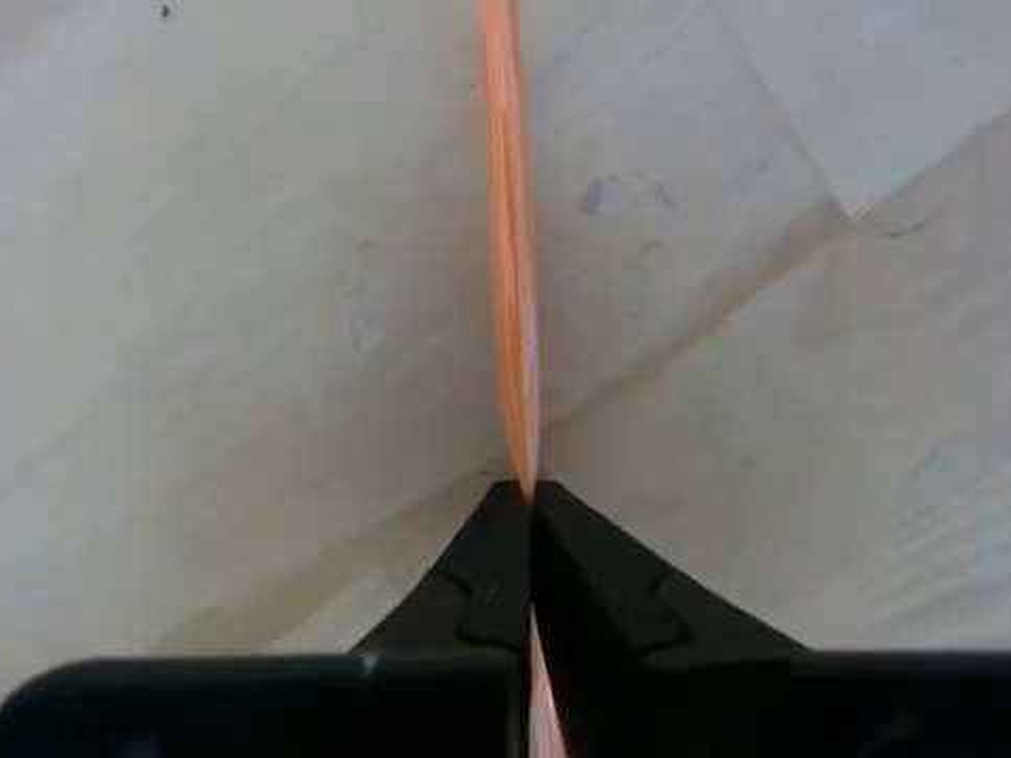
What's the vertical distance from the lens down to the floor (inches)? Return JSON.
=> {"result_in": 3.6}
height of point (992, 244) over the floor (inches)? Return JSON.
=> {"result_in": 0.0}
